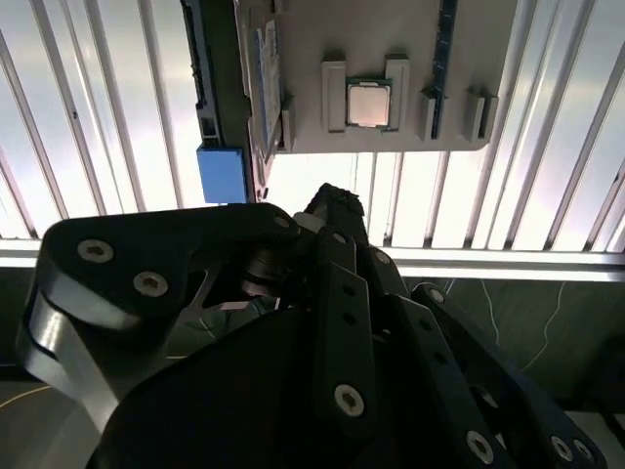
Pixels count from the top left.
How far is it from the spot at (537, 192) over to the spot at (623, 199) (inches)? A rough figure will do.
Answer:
3 in
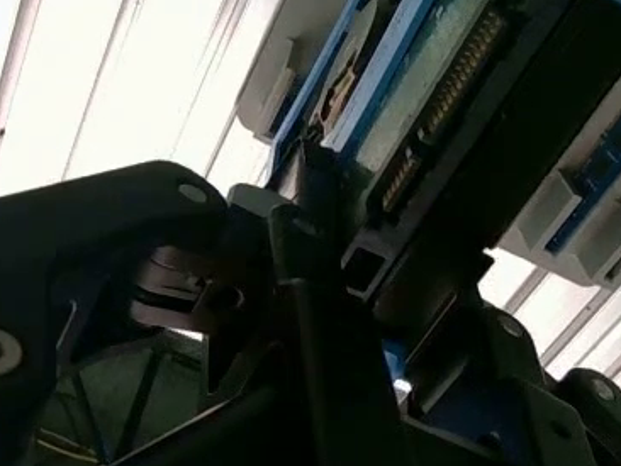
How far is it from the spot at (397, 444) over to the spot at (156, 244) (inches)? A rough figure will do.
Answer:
2 in
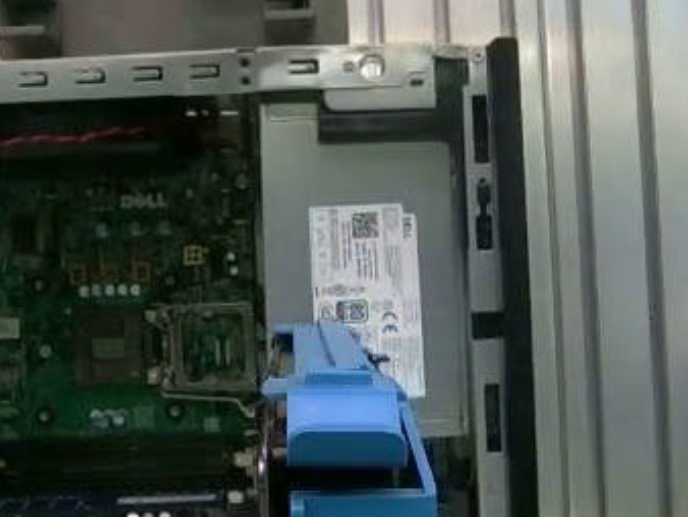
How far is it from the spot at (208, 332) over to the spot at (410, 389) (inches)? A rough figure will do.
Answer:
7 in
